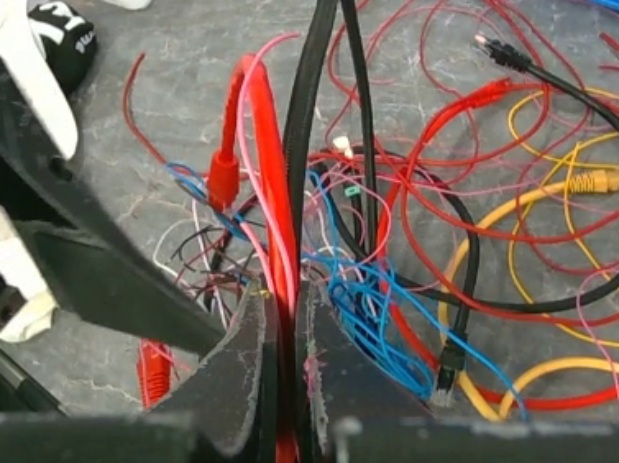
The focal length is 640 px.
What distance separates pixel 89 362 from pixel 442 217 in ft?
0.97

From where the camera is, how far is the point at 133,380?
0.49m

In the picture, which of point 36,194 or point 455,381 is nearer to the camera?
point 36,194

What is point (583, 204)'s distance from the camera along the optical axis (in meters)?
0.41

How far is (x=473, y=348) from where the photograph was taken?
400mm

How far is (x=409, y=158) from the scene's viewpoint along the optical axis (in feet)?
1.46

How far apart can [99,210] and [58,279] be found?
0.04 meters

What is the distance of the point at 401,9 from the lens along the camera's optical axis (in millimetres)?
520

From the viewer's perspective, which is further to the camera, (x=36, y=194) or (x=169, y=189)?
(x=169, y=189)

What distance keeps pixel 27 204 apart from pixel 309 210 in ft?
0.91

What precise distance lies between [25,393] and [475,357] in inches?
14.09

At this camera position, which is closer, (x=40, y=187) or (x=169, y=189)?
(x=40, y=187)

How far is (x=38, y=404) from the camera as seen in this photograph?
1.677 feet

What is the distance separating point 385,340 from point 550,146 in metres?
0.17

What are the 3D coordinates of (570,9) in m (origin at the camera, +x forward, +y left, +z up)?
(0.465, -0.191, 0.163)

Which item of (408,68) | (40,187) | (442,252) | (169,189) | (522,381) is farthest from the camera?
(169,189)

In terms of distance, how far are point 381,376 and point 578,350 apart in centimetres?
33.2

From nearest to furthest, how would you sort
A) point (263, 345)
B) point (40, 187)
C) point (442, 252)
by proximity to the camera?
point (263, 345)
point (40, 187)
point (442, 252)

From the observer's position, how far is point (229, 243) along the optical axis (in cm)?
49.8

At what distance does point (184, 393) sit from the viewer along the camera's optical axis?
0.280ft

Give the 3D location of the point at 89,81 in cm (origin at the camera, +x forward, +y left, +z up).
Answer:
(62.6, 21.8, 14.9)

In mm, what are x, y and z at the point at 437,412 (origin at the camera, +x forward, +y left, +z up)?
(392, -77, -109)

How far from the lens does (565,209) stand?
41.1 cm
